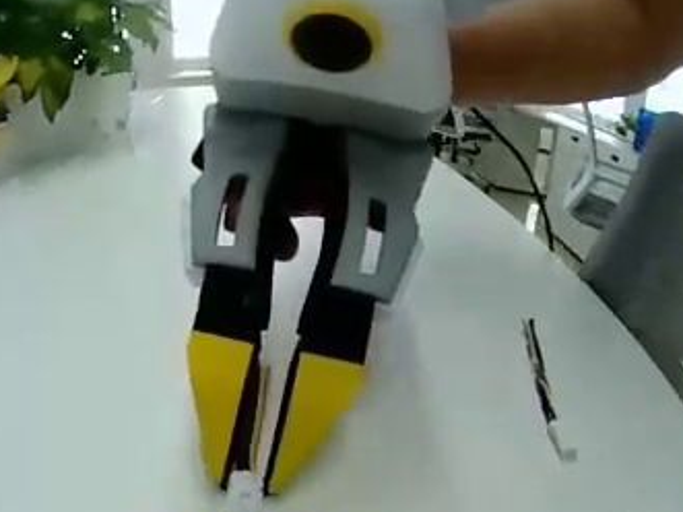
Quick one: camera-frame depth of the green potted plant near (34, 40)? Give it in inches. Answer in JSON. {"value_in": 16.3}
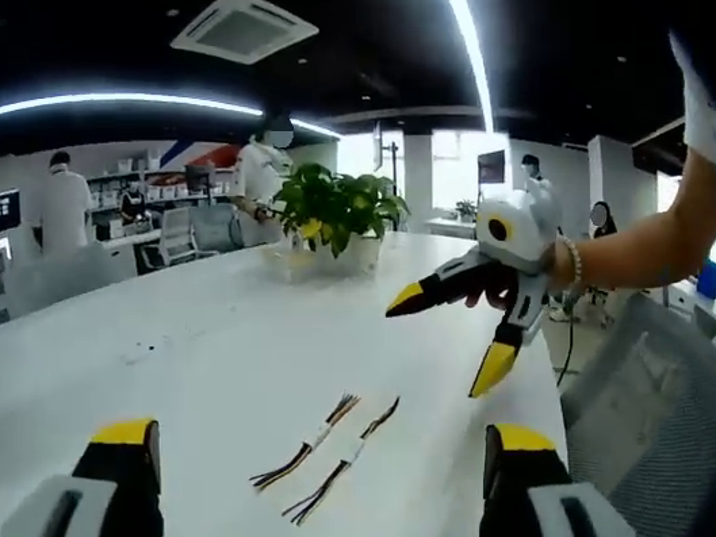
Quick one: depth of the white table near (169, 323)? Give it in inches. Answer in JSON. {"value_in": 18.5}
